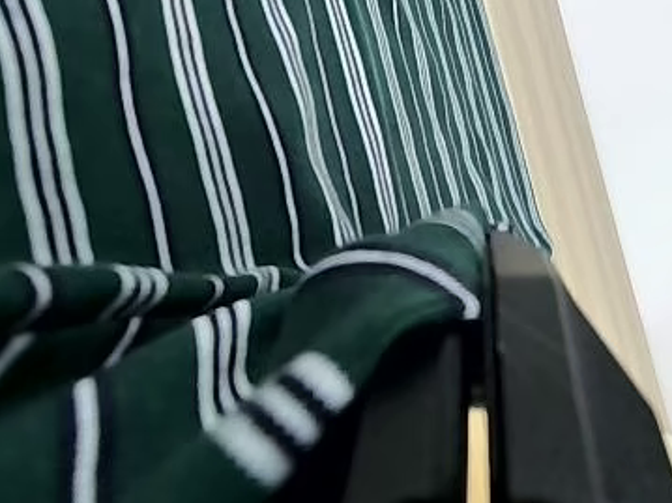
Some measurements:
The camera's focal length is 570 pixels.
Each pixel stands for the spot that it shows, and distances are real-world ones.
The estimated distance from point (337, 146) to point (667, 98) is 55.6 cm.
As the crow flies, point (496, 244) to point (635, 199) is 65.8 cm.
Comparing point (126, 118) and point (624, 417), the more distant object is point (126, 118).
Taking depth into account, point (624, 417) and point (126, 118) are 13.3 cm apart.
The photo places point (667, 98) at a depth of 60.3 cm.
